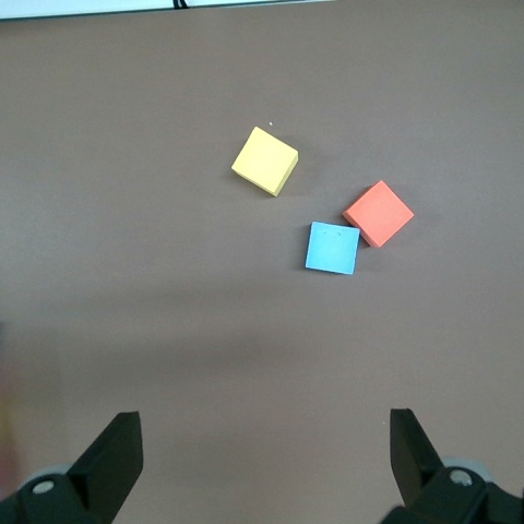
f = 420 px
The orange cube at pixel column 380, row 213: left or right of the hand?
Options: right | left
right
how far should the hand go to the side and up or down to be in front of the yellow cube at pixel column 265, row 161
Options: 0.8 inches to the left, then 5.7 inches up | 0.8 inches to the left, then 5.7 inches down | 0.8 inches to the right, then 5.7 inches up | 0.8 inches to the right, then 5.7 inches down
0.8 inches to the left, then 5.7 inches up
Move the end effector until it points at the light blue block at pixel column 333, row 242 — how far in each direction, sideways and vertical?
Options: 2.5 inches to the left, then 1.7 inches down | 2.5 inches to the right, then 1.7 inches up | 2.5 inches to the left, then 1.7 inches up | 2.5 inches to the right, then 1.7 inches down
2.5 inches to the right, then 1.7 inches up
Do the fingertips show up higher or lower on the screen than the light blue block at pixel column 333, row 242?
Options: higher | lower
lower
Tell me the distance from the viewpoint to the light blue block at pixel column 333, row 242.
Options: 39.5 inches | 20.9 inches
20.9 inches
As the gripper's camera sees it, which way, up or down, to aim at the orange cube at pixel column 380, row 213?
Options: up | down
up
